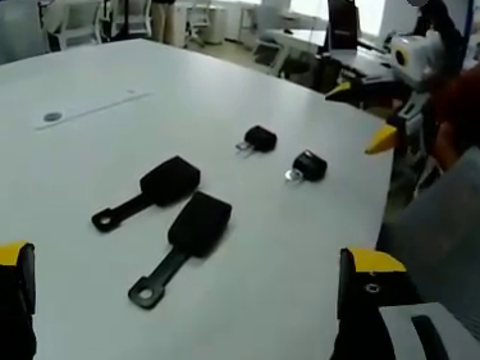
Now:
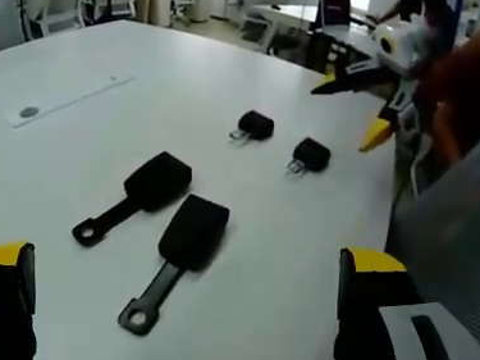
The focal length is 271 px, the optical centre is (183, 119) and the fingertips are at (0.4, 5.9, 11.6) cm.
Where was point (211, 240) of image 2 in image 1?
[215, 231]
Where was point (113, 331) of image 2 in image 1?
[122, 304]
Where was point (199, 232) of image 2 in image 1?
[203, 224]
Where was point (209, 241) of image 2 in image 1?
[213, 232]
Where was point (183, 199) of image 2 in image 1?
[191, 195]
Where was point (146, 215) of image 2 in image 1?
[158, 209]
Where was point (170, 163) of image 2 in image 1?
[182, 166]
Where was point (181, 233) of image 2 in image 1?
[188, 224]
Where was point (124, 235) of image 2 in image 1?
[138, 224]
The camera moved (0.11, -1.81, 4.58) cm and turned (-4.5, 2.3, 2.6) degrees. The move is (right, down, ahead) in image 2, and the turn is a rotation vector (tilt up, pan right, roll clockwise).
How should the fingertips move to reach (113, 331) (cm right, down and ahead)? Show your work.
Match in image 1: (122, 304)
Lens distortion: too large to triangulate
Depth ≈ 17.2 cm
Right of the camera ≈ -6.0 cm
Down from the camera ≈ 17.9 cm
Offset = (right, down, depth) − fingertips = (-6.0, 17.9, 17.2) − (0.4, 5.9, 11.6) = (-6.4, 12.0, 5.6) cm
Would the fingertips close on that exact spot? no
